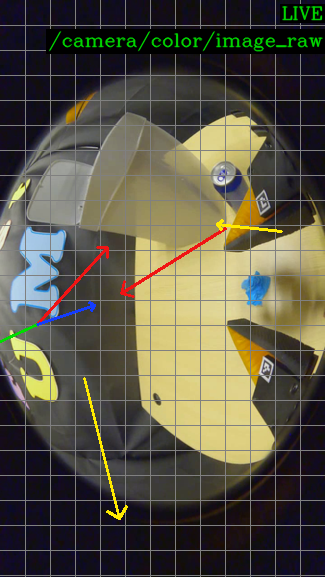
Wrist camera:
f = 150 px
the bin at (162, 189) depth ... 171 millimeters.
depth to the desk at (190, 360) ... 355 millimeters.
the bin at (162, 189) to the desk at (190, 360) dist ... 393 millimeters.
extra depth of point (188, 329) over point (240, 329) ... 259 millimeters.
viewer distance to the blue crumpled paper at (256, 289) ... 211 millimeters.
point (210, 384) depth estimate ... 283 millimeters.
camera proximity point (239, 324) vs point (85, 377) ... Point (239, 324).
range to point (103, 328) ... 566 millimeters.
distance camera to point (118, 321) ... 613 millimeters.
